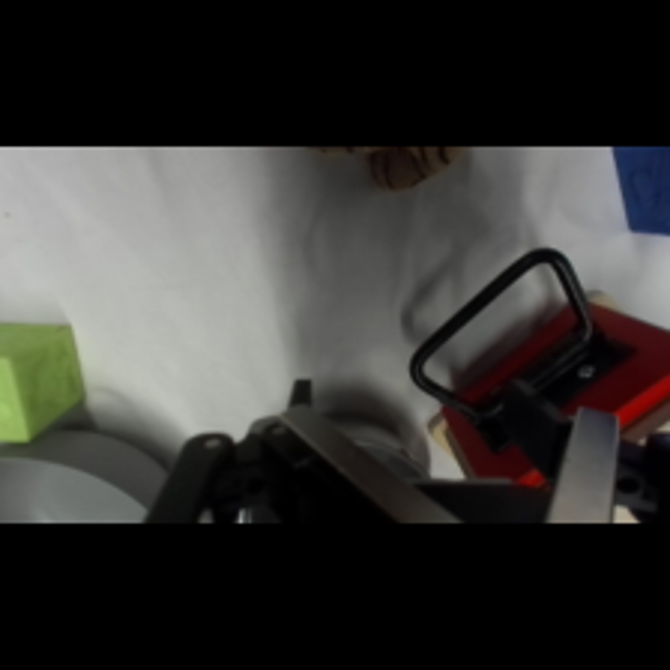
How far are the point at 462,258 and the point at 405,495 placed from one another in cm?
18.5

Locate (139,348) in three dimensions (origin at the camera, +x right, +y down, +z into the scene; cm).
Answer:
(-13.2, 0.6, 24.2)

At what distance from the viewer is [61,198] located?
8.34 inches

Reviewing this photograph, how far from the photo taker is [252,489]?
0.104 m

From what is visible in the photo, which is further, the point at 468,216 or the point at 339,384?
the point at 339,384

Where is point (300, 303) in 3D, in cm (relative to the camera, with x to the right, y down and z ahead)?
(-2.3, -2.3, 23.5)

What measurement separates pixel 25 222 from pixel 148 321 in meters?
0.088

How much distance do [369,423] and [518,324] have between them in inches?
4.79

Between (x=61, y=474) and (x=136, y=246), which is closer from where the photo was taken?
(x=136, y=246)

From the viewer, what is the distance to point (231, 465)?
10.1cm

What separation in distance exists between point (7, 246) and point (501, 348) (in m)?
0.319

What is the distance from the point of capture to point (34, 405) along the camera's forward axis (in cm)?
21.0

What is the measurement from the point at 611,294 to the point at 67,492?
41.5cm

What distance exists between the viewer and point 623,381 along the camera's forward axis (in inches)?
6.66

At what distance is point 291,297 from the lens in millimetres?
234

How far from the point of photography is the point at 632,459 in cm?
10.2

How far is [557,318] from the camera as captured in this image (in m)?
0.235

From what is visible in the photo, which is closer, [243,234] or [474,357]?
[243,234]

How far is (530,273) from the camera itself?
23.1cm

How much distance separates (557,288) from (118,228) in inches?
10.93

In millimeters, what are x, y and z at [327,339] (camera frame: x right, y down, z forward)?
(-6, 0, 243)
